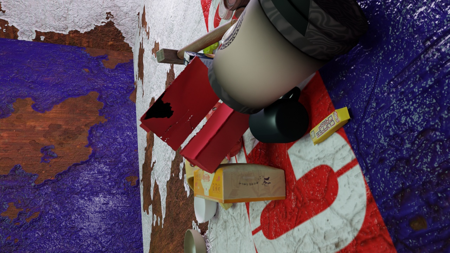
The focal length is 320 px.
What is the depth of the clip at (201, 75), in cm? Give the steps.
Edge pixels: (204, 67), (204, 83)
True span parallel to the image plane ≈ 5.4 cm
Apparent span = 83 − 67 = 16 px
Depth = focal length × true span / apparent span = 320 × 5.4 / 16 = 108.0 cm
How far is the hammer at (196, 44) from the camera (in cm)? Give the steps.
Edge pixels: (156, 55), (236, 21)
True span parallel to the image plane ≈ 26.8 cm
Apparent span = √((236 − 156)² + (55 − 21)²) = 87 px
Depth = focal length × true span / apparent span = 320 × 26.8 / 87 = 98.6 cm
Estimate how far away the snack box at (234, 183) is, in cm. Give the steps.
Edge pixels: (193, 182), (285, 182)
True span parallel to the image plane ≈ 20.9 cm
Apparent span = 285 − 193 = 92 px
Depth = focal length × true span / apparent span = 320 × 20.9 / 92 = 72.7 cm
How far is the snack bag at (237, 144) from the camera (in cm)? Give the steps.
Edge pixels: (213, 107), (237, 154)
True span parallel to the image plane ≈ 14.8 cm
Apparent span = √((237 − 213)² + (154 − 107)²) = 53 px
Depth = focal length × true span / apparent span = 320 × 14.8 / 53 = 89.4 cm
